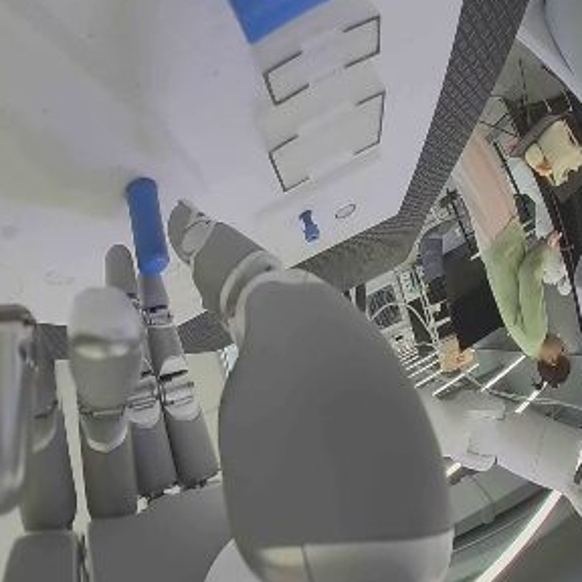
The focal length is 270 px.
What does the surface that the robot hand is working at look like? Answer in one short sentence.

It is a flat, whitish surface with a dark textured edge.

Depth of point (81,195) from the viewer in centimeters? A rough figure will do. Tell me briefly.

Somewhere near 11 cm.

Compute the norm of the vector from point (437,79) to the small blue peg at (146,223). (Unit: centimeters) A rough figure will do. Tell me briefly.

Around 20 cm, point to point.

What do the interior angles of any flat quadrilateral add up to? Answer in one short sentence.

They add up to 360 degrees.

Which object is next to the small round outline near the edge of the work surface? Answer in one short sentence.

A small blue spool-like piece is next to the round outline.

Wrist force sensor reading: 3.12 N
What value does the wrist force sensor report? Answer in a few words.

3.12 N

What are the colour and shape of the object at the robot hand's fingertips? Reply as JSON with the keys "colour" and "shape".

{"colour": "blue", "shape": "cylinder"}

